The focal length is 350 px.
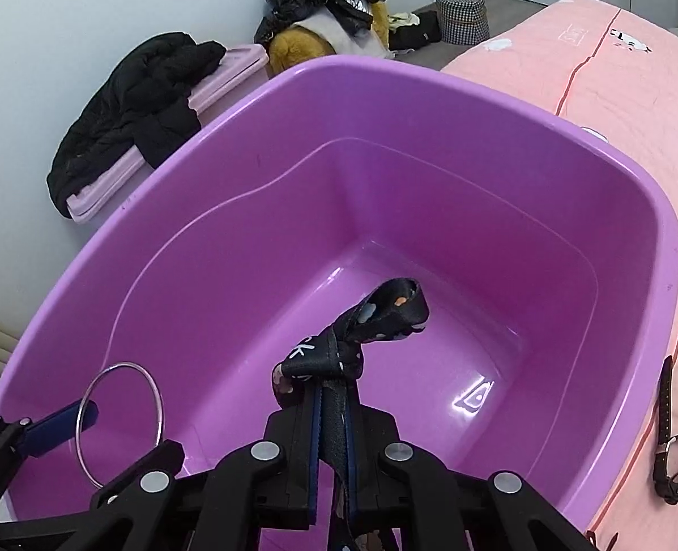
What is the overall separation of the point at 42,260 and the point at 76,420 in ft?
4.551

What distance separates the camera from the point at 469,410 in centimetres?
25.0

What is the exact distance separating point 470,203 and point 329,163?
0.370 feet

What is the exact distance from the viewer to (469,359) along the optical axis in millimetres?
271

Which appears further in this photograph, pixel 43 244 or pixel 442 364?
pixel 43 244

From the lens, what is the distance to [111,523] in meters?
0.044

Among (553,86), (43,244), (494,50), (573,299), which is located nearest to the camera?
(573,299)

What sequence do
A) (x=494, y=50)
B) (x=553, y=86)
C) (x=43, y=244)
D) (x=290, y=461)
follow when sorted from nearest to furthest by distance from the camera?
(x=290, y=461) < (x=553, y=86) < (x=494, y=50) < (x=43, y=244)

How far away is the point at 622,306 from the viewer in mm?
119

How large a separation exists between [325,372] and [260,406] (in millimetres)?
210

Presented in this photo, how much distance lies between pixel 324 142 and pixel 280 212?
0.063m

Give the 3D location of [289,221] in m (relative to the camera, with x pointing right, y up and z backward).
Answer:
(-0.039, 0.043, -0.271)

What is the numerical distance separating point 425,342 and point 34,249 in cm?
147.0

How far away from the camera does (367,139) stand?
0.798ft

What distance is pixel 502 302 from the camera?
0.264 metres

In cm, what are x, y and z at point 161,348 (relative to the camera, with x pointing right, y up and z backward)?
(-13.2, -5.2, -23.1)

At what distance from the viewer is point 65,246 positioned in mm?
1098

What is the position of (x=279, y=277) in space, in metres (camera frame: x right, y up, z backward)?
(-0.051, -0.002, -0.296)

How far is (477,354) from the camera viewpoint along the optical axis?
27.1 cm

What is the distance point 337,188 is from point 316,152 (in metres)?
0.043

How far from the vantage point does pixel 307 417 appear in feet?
0.290

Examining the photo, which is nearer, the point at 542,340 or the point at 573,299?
the point at 573,299

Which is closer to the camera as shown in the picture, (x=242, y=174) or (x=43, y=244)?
(x=242, y=174)
